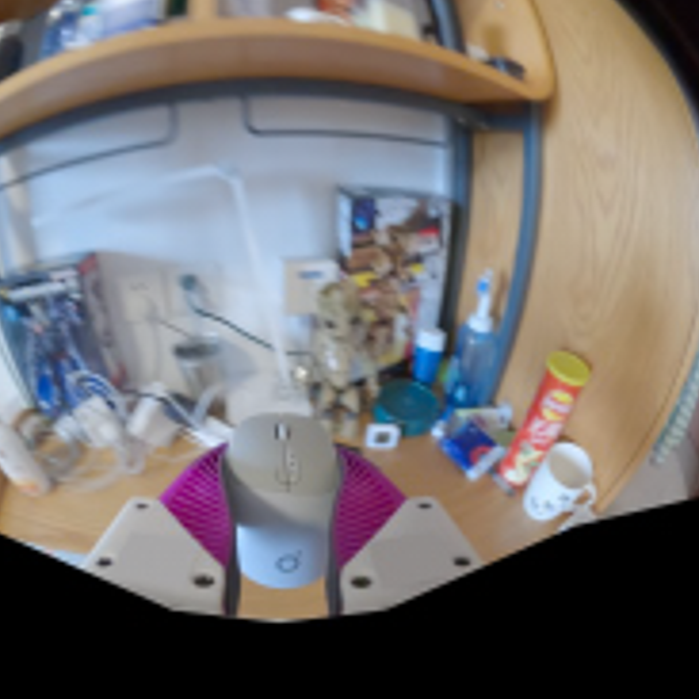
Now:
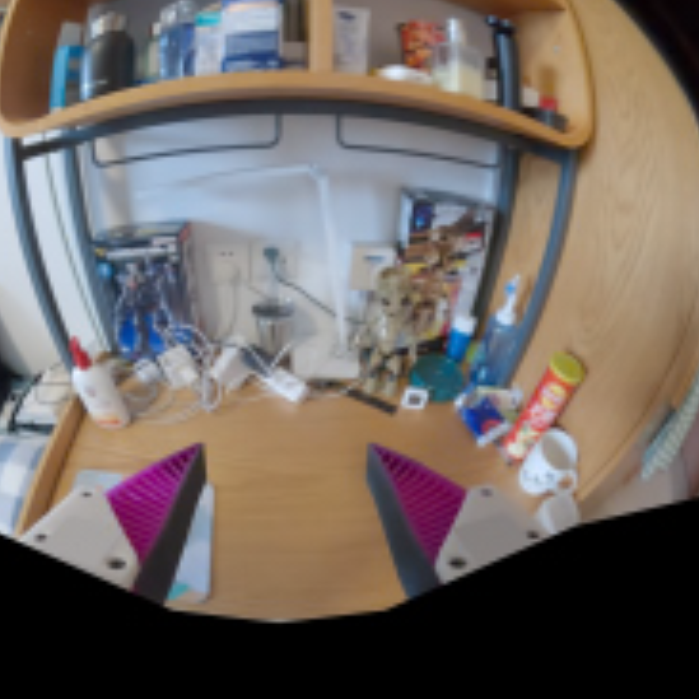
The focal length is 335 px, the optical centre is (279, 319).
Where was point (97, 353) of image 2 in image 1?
[20, 409]
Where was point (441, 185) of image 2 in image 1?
[383, 179]
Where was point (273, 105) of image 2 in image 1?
[165, 93]
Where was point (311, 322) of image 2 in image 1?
[248, 361]
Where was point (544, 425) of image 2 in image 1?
[549, 442]
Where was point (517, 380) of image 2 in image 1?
[503, 394]
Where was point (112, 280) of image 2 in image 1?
[19, 325]
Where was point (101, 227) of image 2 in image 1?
[8, 266]
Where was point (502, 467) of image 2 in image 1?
[501, 499]
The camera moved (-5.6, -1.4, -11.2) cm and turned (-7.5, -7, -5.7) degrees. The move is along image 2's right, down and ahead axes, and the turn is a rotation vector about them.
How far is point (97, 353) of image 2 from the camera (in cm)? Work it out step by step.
In image 1: (20, 409)
Lens distortion: too large to triangulate
Depth ≈ 70.9 cm
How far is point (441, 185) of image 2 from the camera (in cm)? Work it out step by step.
In image 1: (383, 179)
Lens distortion: too large to triangulate
Depth ≈ 58.1 cm
